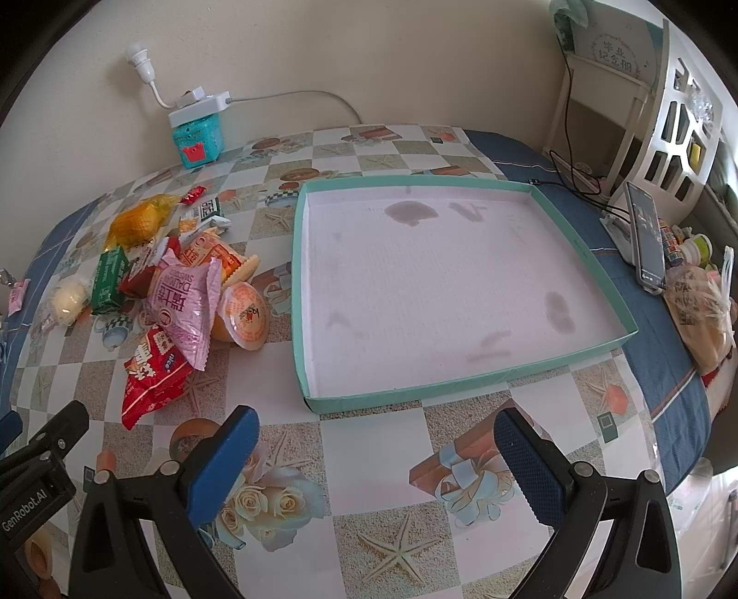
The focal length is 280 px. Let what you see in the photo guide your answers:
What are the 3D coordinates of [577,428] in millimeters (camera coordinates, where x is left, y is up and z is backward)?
(-156, -80, -165)

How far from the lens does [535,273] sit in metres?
0.25

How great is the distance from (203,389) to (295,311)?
0.09 m

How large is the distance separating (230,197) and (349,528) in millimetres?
383

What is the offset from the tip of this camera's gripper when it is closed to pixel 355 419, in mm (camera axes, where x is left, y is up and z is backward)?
(13, -23, -44)

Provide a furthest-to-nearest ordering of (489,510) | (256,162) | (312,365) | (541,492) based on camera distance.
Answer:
1. (256,162)
2. (312,365)
3. (489,510)
4. (541,492)

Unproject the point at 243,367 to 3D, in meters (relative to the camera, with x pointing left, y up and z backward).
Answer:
(0.095, -0.031, -0.191)

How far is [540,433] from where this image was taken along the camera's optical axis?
166mm

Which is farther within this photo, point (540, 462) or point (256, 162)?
point (256, 162)

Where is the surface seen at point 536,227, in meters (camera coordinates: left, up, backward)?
(-0.200, 0.120, -0.294)

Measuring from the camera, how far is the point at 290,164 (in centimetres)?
36.1

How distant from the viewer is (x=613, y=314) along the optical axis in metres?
0.21

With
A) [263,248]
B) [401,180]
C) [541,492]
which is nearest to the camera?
[541,492]

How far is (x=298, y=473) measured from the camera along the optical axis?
0.15 m

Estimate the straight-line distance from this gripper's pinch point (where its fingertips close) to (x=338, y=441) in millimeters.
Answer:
56

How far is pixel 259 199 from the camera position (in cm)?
30.7

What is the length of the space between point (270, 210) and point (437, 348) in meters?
0.24

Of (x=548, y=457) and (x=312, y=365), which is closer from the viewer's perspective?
(x=548, y=457)

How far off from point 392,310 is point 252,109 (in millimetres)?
496

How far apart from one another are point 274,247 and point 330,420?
0.580ft

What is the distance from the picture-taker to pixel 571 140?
1.569ft

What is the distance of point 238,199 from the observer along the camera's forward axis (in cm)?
31.0

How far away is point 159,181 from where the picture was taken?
14.73 inches

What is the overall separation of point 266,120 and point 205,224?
33.7 cm

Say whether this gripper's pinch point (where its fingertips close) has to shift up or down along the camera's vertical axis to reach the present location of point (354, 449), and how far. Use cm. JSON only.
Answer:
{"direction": "down", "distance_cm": 4.0}

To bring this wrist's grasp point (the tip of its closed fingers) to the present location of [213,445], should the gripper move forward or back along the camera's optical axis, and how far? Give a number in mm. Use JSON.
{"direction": "back", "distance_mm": 55}

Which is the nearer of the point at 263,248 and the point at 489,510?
the point at 489,510
